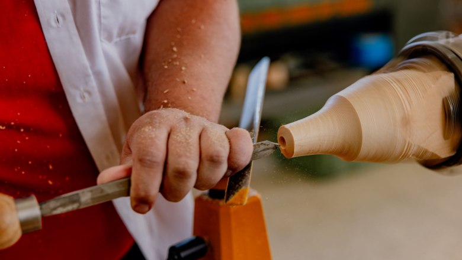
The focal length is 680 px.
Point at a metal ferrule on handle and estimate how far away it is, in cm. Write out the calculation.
Location: (28, 214)
Opposite edges: (25, 197), (32, 230)
Apparent span = √((32 − 25)² + (230 − 197)²) = 34 px
Physical span ≈ 2.8 cm
Depth = focal length × physical span ÷ apparent span = 680 × 2.8 ÷ 34 = 56.0 cm
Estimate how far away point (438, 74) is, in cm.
69.5
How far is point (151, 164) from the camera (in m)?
0.609
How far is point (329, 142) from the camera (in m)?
0.689
